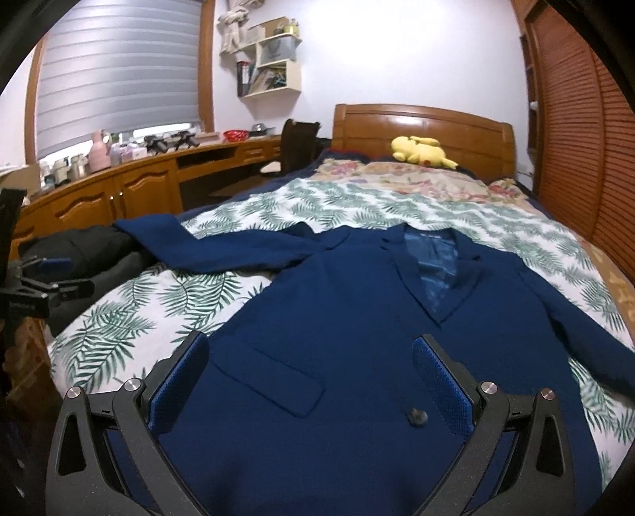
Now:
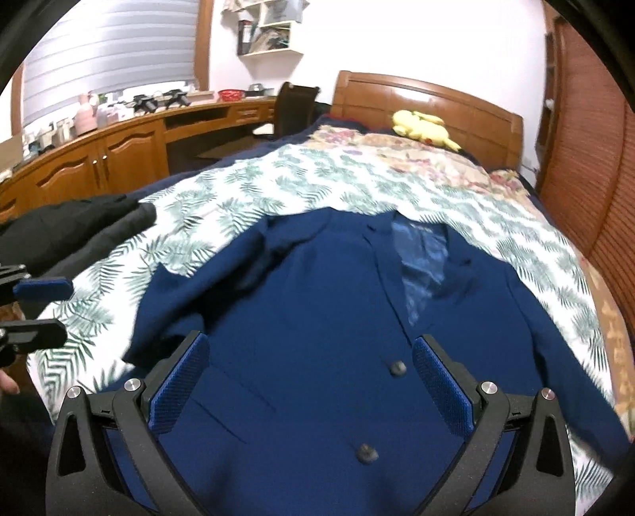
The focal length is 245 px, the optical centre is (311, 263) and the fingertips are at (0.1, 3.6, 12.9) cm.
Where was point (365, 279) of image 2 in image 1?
[387, 278]
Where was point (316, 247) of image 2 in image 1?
[339, 256]
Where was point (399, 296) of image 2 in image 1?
[419, 289]
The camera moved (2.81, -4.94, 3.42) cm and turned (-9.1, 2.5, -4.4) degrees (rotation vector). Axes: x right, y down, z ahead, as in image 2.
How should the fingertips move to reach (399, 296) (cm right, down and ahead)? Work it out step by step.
Same point in image 1: (419, 289)
Lens distortion: small
Without the rotation = (419, 289) rotated by (9.1, -2.5, 4.4) degrees = (405, 258)
Shift in y = 258 - 296 = -38 px
Pixels from centre = 258 - 263 = -5 px
Depth = (focal length * move down - pixels from centre * move ahead) / shift = (245 * (-4.94) - (-5) * 3.42) / (-38) = (-1210.3 - (-17.1)) / (-38) = -1193.2 / (-38) = 31.4 cm
Right of the camera ~ 11.9 cm
Down from the camera ~ 4.4 cm
From the fingertips = (right, down, depth) - fingertips = (11.9, 4.4, 31.4) - (0.1, 3.6, 12.9) = (11.8, 0.8, 18.5) cm
Would closing now pinch that exact spot? no
